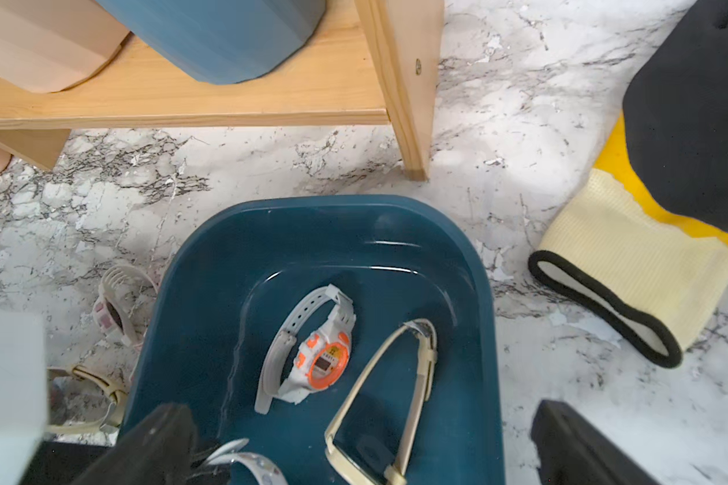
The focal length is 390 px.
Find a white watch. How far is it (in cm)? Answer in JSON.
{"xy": [321, 358], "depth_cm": 20.2}
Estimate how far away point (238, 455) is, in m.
0.157
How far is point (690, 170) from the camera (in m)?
0.197
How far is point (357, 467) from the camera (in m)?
0.183
